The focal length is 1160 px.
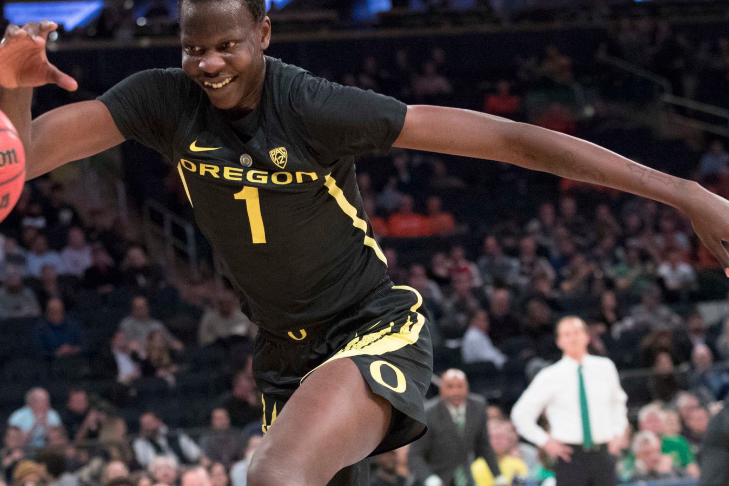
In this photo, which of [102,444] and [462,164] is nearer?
[102,444]

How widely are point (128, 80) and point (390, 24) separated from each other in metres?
15.0

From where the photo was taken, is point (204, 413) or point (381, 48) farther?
point (381, 48)

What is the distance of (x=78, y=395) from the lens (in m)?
10.4

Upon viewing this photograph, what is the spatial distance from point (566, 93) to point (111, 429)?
419 inches

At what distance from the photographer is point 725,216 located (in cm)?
345

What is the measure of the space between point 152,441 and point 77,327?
104 inches

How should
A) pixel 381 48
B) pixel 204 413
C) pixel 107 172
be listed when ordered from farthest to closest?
pixel 381 48 > pixel 107 172 > pixel 204 413

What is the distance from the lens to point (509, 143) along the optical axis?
3.55 metres

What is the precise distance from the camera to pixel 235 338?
1194cm

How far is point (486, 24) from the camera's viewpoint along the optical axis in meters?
19.0

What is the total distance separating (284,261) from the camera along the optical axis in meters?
3.79

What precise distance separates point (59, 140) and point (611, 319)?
33.0 feet

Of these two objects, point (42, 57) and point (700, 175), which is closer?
point (42, 57)

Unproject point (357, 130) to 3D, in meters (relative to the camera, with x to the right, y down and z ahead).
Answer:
(-0.02, -0.35, 3.57)

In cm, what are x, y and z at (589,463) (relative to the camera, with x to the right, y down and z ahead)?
(157, 154, 812)

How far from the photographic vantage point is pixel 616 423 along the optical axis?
27.4 ft

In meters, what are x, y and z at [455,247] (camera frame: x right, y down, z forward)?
(1.08, 0.05, 13.79)

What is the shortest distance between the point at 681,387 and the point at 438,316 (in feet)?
9.45

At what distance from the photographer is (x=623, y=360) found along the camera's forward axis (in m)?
12.2

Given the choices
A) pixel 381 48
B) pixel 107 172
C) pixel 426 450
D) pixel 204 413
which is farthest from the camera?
pixel 381 48

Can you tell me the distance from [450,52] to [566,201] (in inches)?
180

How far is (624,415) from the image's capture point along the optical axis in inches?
331
